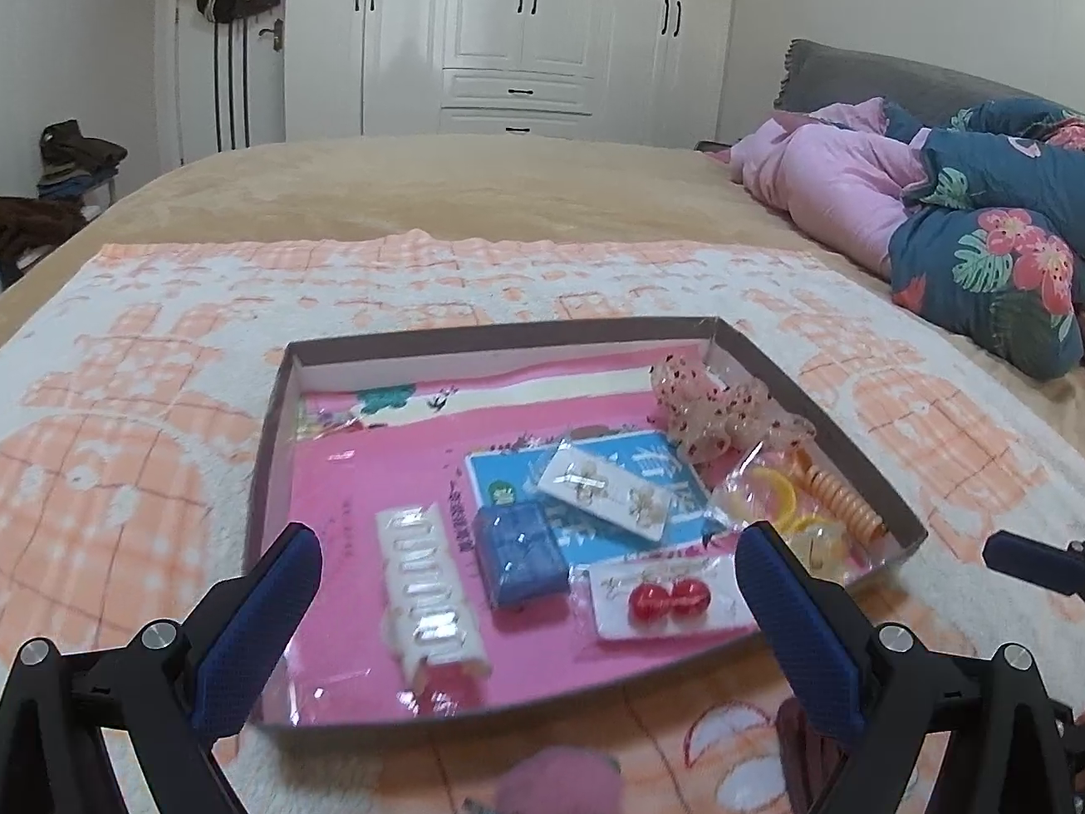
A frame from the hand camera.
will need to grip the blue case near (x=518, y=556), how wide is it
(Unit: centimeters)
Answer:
around 3.3cm
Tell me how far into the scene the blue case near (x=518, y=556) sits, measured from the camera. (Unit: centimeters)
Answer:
around 19.3cm
